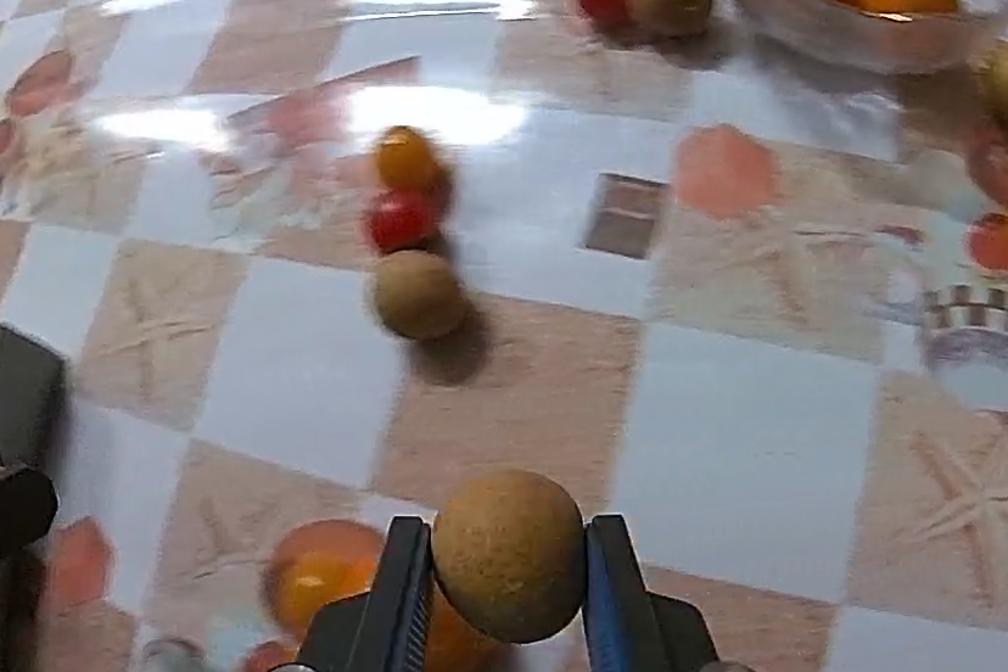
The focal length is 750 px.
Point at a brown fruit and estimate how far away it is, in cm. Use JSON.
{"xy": [510, 569], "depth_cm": 10.8}
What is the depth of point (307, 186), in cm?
24.3
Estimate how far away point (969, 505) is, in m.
0.165
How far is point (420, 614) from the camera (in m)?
0.101
